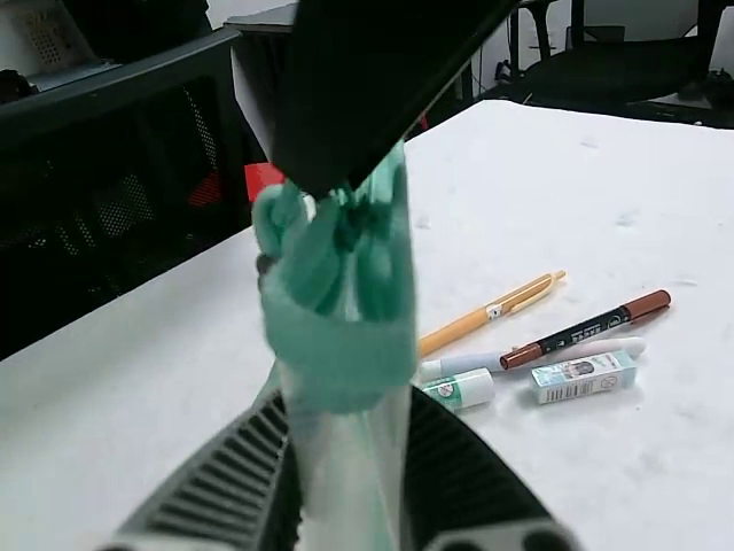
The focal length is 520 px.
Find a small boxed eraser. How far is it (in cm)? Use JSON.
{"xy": [584, 377], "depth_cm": 29.5}
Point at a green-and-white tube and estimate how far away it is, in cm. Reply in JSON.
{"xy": [459, 392], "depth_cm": 30.6}
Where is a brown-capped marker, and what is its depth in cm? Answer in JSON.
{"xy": [585, 331], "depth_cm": 32.0}
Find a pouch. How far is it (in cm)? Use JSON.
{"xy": [338, 333], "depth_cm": 9.6}
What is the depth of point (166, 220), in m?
0.596
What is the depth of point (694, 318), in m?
0.326
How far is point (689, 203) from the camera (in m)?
0.421
